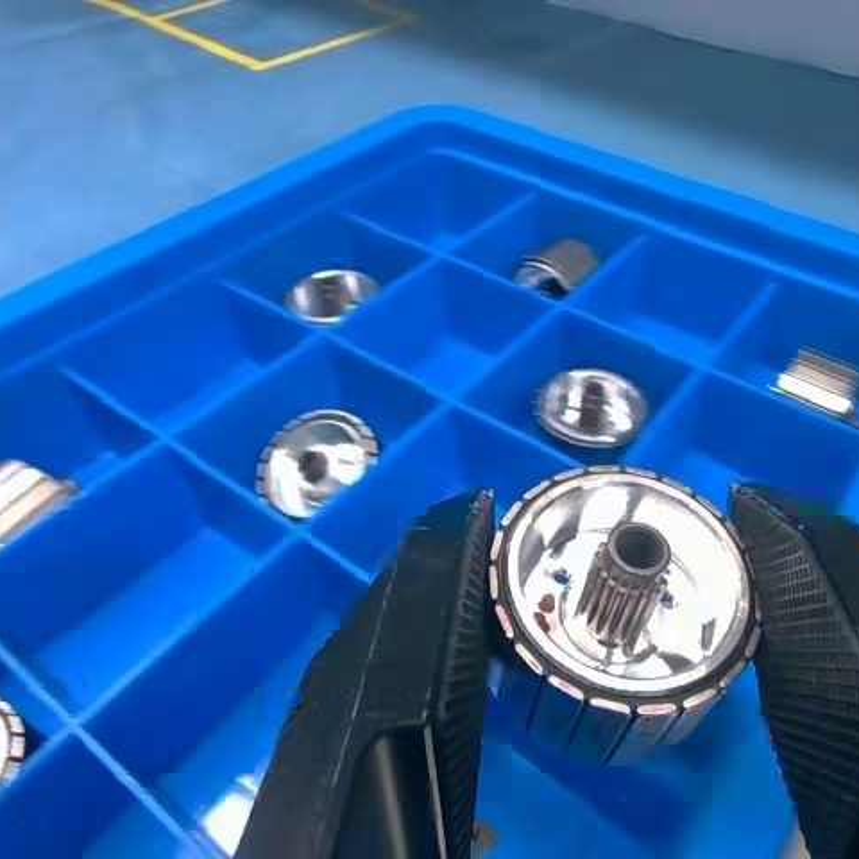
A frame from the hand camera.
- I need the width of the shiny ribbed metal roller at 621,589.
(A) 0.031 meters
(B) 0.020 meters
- A
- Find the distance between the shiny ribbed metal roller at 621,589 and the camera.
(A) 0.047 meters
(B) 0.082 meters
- B
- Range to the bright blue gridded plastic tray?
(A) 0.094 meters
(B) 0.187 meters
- B
